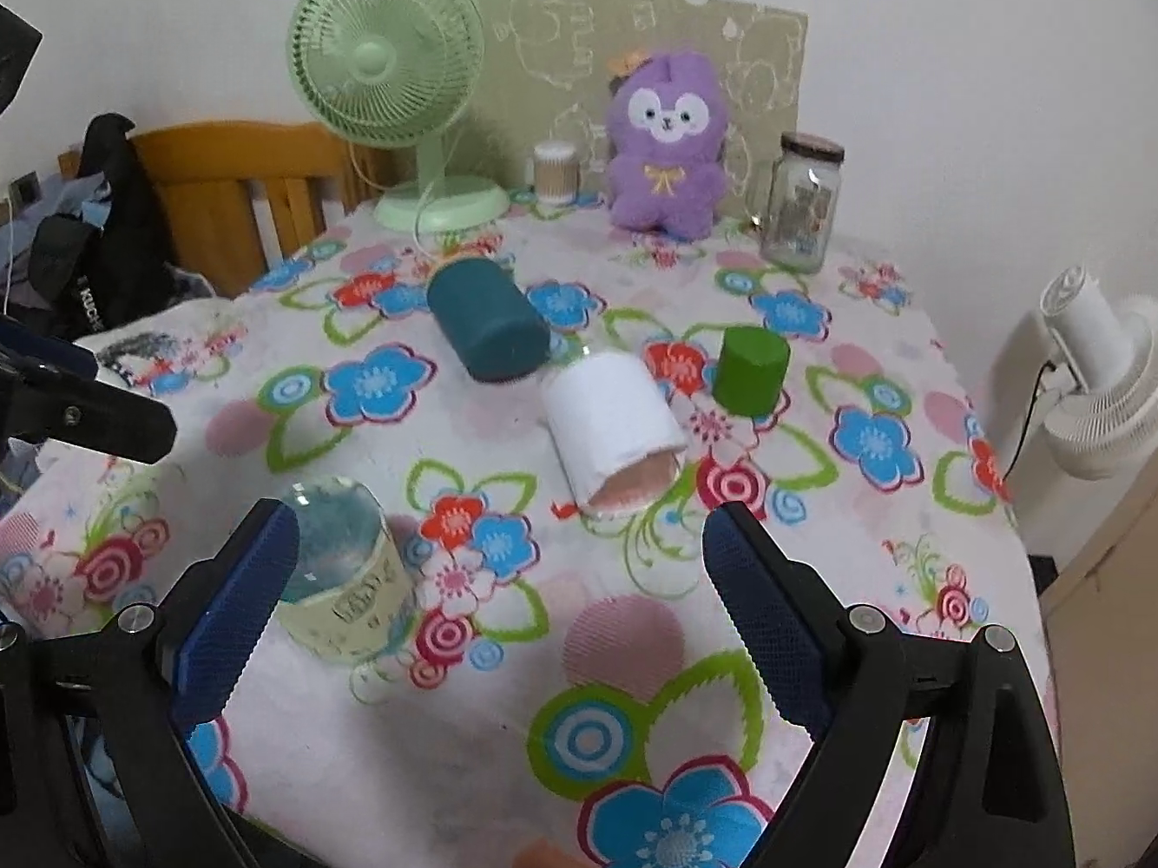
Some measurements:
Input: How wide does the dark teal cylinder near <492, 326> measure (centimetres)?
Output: 6 cm.
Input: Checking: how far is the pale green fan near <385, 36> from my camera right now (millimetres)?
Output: 445 mm.
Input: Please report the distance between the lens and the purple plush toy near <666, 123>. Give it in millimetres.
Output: 531 mm.
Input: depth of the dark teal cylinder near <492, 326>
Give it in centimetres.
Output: 36 cm.
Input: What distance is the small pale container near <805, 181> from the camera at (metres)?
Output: 0.46 m.
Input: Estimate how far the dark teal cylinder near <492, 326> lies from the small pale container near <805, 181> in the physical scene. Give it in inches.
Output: 15 in.
